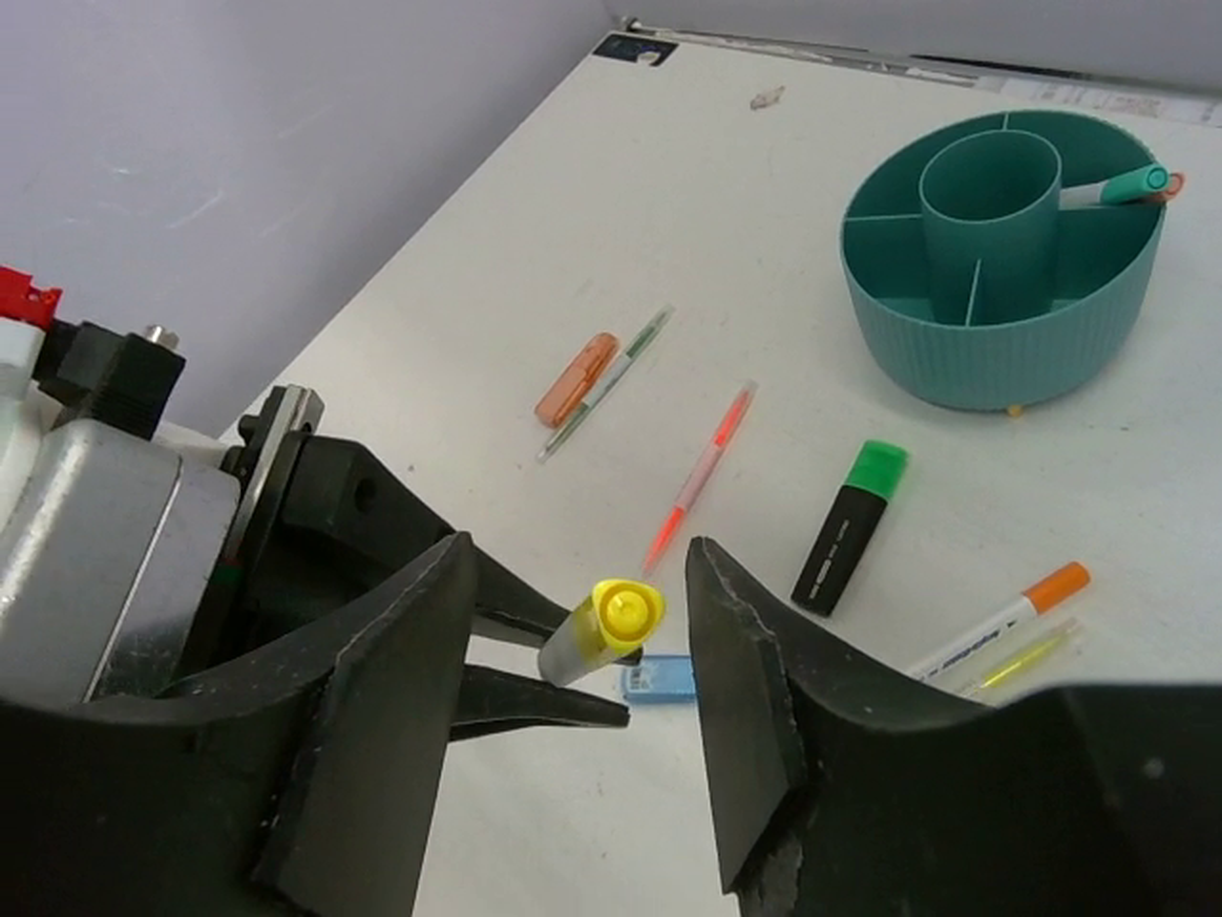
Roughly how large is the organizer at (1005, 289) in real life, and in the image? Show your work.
Physical size ~ 16.2 cm
Opposite edges: (979, 117), (1038, 399)
Size in the image = sqrt((1038 - 979)**2 + (399 - 117)**2) = 288 px
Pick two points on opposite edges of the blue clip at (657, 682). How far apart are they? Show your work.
Physical size ~ 2.6 cm
Opposite edges: (656, 655), (658, 703)
Size in the image = sqrt((658 - 656)**2 + (703 - 655)**2) = 48 px
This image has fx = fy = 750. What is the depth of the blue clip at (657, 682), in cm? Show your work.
Distance from the camera = focal length * physical size / size in the image = 750 * 2.6 / 48 = 40.6 cm
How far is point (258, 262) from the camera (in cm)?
74.5
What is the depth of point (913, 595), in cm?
39.5
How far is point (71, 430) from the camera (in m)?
0.099
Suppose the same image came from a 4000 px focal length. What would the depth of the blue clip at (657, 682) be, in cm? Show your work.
Distance from the camera = focal length * physical size / size in the image = 4000 * 2.6 / 48 = 216.7 cm
